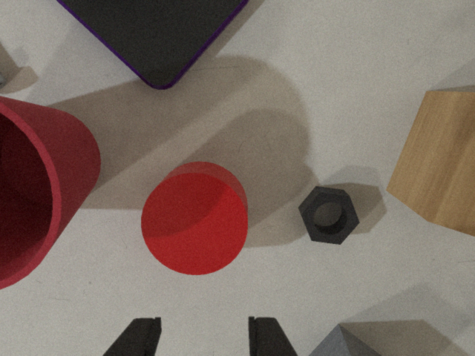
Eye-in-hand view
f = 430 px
How far back from the lens is the cap, in millimetres? Tell me briefly.
Close to 199 millimeters.

For alignment with the nut, is a left correction of the hand required? Write 1 for yes and 0 for no.
0

How far away along the pointing direction is the point at 349,50 from the gripper fingertips, in millimetres? Tell me briefly.
Estimated 101 millimeters.

